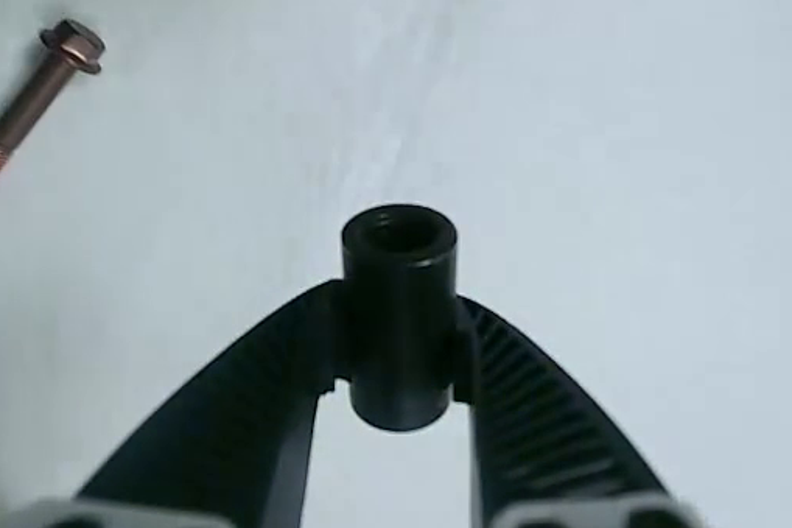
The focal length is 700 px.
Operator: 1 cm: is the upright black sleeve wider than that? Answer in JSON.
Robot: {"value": true}
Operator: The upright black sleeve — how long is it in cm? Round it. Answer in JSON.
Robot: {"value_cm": 4}
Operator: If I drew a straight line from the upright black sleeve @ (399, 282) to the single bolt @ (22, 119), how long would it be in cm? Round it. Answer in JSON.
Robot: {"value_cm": 17}
